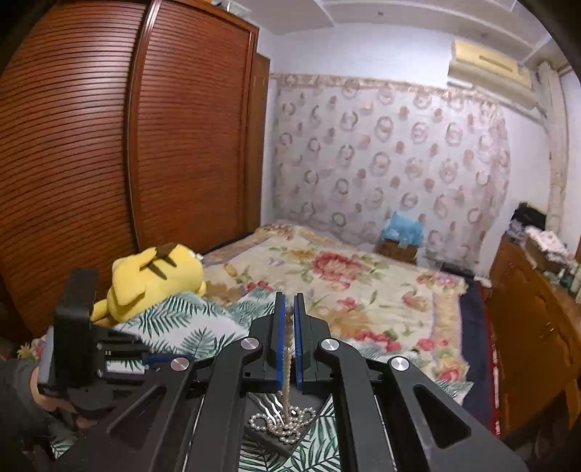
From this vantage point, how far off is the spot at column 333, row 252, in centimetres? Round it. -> 132 cm, roughly.
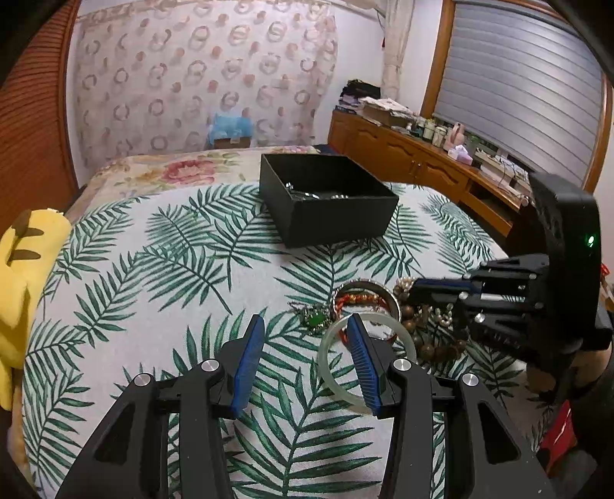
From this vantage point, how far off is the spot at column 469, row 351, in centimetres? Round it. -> 17 cm, roughly.
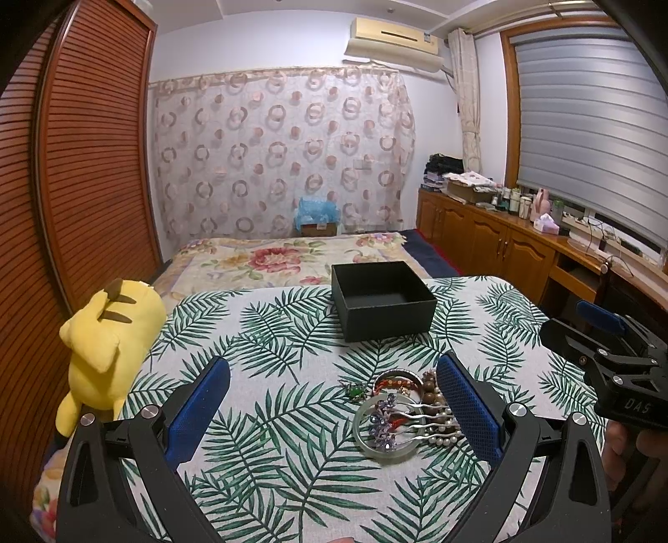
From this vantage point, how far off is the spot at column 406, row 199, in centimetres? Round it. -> 226 cm, roughly.
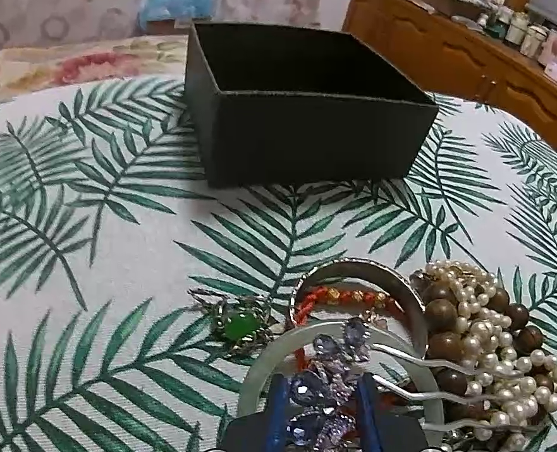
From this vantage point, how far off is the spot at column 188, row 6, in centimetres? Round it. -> 168 cm, roughly.
